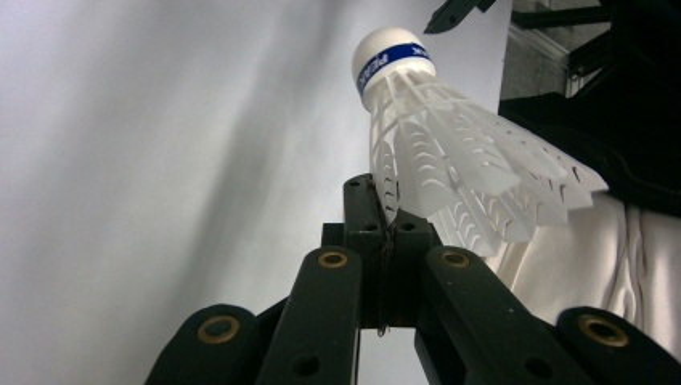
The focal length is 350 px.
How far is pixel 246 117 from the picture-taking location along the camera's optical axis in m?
0.192

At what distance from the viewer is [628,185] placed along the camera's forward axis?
28.8 centimetres

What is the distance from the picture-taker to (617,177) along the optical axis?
0.293 meters

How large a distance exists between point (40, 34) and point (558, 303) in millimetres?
359

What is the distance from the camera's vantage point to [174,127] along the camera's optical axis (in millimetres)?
178

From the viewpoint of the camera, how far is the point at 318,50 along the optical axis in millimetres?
217

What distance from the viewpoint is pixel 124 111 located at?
171 mm

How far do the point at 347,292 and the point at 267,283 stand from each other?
125 mm

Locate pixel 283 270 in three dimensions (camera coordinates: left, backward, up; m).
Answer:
(0.030, -0.185, -0.041)

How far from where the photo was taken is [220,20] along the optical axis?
0.647ft

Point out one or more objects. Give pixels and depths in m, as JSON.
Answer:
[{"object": "shuttlecock", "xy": [448, 158], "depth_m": 0.084}]

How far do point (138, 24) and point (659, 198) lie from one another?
38.8cm

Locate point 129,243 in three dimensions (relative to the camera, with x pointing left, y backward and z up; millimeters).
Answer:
(98, -161, -23)

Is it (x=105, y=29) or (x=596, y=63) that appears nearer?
(x=105, y=29)

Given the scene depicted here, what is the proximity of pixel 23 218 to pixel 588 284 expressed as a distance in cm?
35.2

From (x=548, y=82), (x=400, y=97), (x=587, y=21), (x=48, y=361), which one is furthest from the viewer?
(x=548, y=82)

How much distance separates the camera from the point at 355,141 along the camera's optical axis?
21.5 centimetres

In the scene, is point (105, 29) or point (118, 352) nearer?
point (118, 352)
